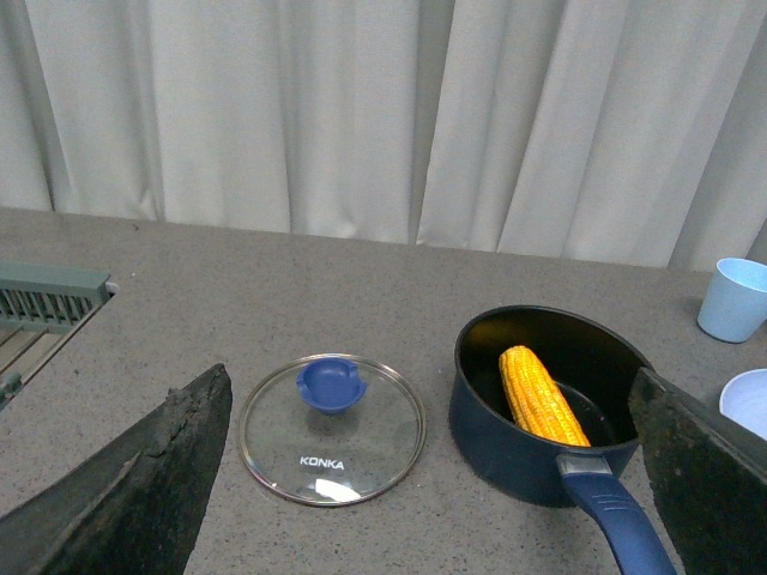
camera to the corn near <541, 398> distance pls
0.398m
I'm curious how wide the lid near <332, 429> is.
0.167m
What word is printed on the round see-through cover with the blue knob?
KONKA
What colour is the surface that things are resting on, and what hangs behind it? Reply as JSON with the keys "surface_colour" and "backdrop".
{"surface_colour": "grey", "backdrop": "pale curtain"}
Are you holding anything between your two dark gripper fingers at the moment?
No, nothing
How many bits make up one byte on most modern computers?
Eight bits
